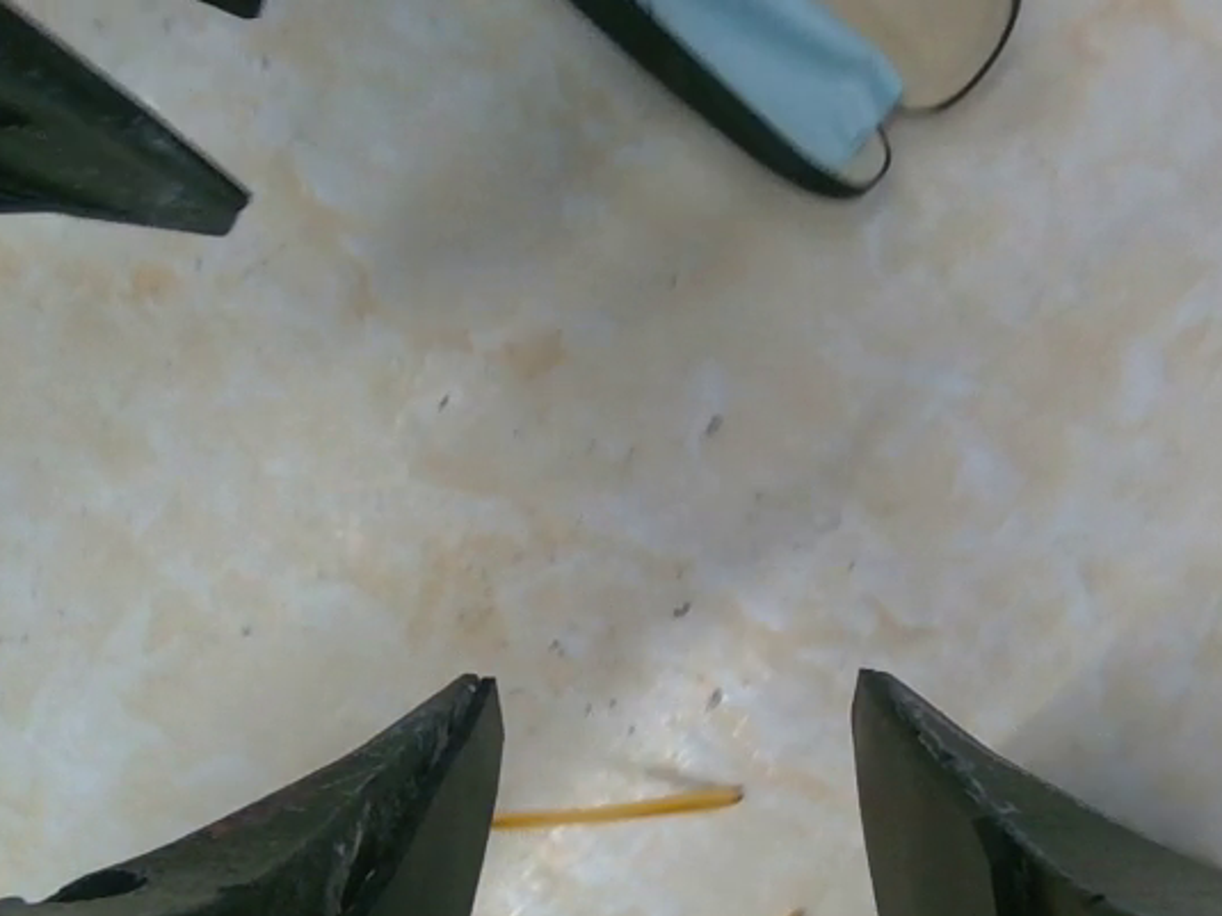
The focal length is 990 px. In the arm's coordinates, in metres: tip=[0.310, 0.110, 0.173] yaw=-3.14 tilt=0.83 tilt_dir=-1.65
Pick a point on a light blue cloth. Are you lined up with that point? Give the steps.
Light blue cloth: at (805, 69)
Going straight down, the gripper lands at: (636, 600)
Offset right in the image ≈ 0.045 m
Offset up in the image ≈ 0.152 m
Image right, in the arm's axes = (cos(yaw), sin(yaw)) = (cos(-3.14), sin(-3.14)) = (-1.000, -0.002)
Image up, in the arm's axes = (-sin(yaw), cos(yaw)) = (0.002, -1.000)
Move = offset right · image right + offset up · image up = 0.045 · (-1.000, -0.002) + 0.152 · (0.002, -1.000) = (-0.045, -0.152) m
New position = tip + move = (0.310, 0.110) + (-0.045, -0.152) = (0.265, -0.042) m
Length of the move = √((-0.045)² + (-0.152)²) = 0.159 m
Lined up (within 0.02 m)? 0.159 ≥ 0.02, so no
